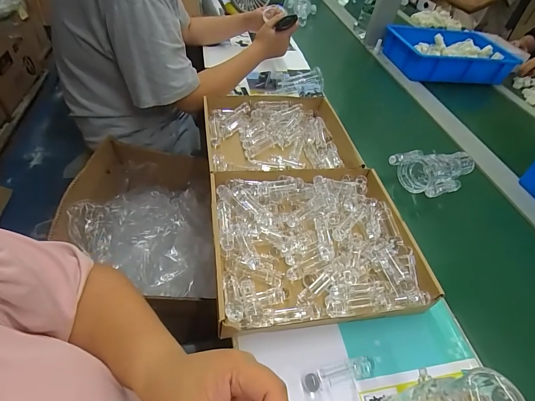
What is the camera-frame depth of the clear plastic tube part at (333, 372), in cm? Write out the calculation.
Edge pixels: (301, 383), (374, 363)
True size across the view ≈ 9.6 cm
Size in pixels = √((374 − 301)² + (383 − 363)²) = 76 px
Focal length ≈ 310 px
Distance from the camera = focal length × true size ÷ size in pixels = 310 × 9.6 ÷ 76 = 39.2 cm
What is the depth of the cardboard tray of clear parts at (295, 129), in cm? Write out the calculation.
Edge pixels: (207, 141), (348, 135)
True size across the view ≈ 31.8 cm
Size in pixels = √((348 − 207)² + (141 − 135)²) = 141 px
Distance from the camera = focal length × true size ÷ size in pixels = 310 × 31.8 ÷ 141 = 69.9 cm
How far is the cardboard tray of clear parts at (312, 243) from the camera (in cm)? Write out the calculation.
Edge pixels: (218, 290), (443, 290)
True size across the view ≈ 36.7 cm
Size in pixels = 443 − 218 = 225 px
Distance from the camera = focal length × true size ÷ size in pixels = 310 × 36.7 ÷ 225 = 50.6 cm
